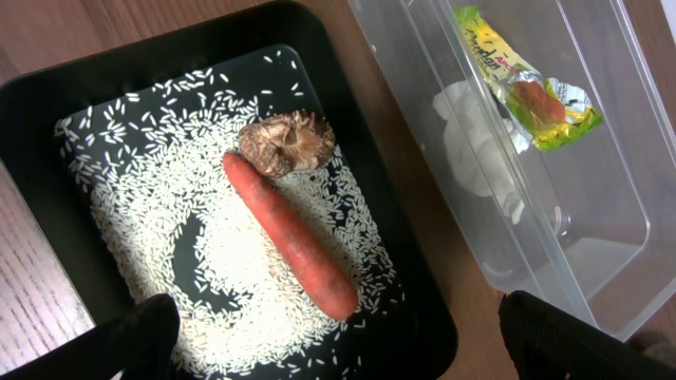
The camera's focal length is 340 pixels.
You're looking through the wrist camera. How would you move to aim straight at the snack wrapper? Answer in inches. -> 5.6 in right / 0.9 in up
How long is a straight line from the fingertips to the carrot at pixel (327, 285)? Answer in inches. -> approx. 5.2 in
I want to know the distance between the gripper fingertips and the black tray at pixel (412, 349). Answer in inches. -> approx. 7.9 in
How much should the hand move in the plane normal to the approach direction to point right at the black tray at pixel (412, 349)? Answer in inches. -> 2.2 in right / 6.1 in down
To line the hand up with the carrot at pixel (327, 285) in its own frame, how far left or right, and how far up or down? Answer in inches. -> 0.3 in left / 3.2 in down
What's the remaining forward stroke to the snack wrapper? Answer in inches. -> approx. 6.4 in
